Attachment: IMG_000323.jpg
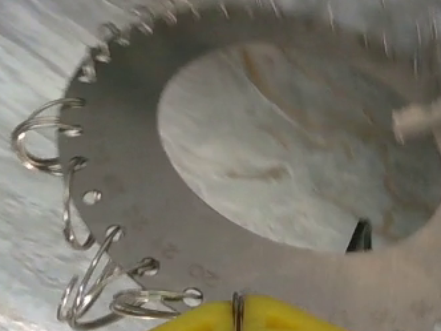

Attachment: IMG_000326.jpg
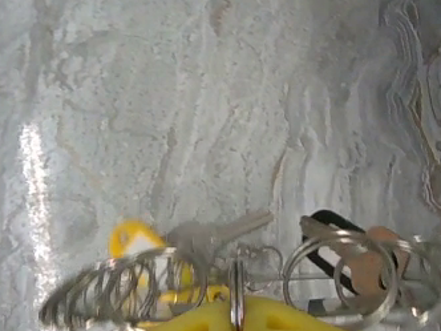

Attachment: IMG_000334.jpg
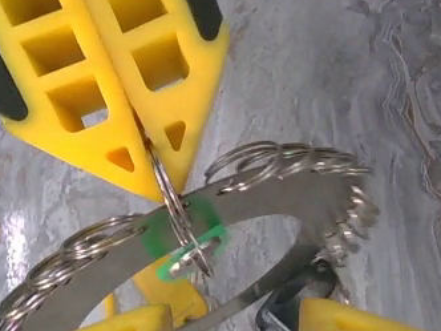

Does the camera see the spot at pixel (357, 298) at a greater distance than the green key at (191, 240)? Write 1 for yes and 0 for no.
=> 1
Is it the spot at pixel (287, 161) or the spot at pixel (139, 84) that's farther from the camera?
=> spot at pixel (287, 161)
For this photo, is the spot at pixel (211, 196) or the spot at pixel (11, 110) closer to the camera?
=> spot at pixel (11, 110)
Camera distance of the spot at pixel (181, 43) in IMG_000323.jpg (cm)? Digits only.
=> 20.8
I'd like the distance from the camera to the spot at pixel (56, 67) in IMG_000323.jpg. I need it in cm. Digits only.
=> 21.7
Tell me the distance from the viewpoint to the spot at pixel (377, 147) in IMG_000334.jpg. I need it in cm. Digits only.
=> 29.8
